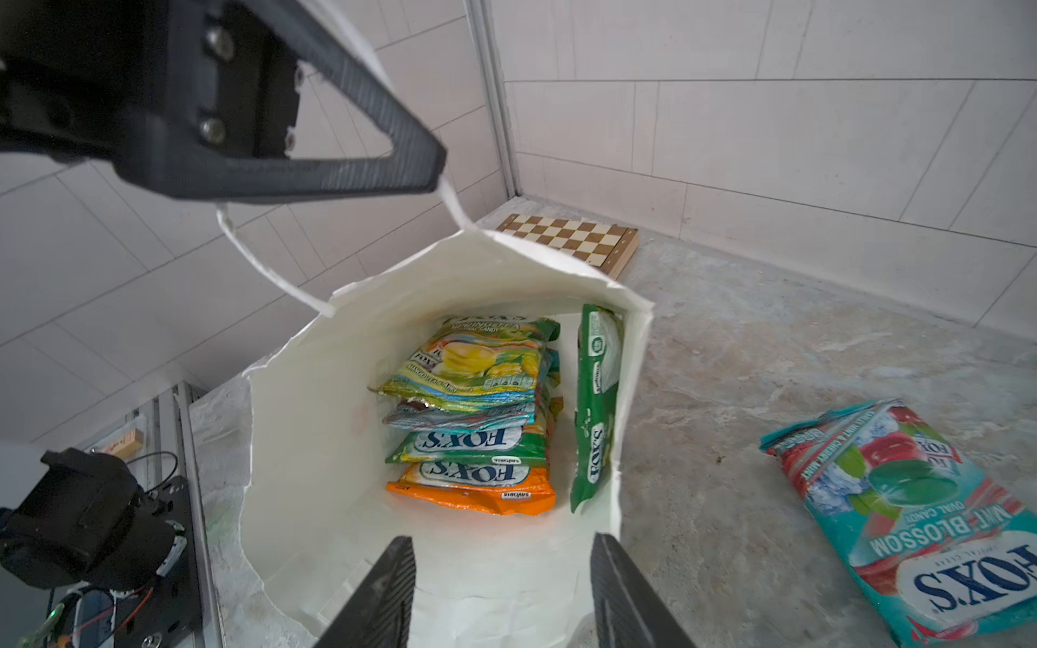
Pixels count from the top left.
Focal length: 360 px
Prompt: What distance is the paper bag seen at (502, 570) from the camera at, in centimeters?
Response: 24.0 cm.

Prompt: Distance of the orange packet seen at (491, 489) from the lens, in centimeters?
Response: 29.2 cm.

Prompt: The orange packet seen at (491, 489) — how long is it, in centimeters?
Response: 13.8 cm.

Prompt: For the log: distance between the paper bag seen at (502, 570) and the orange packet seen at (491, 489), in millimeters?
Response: 61 mm.

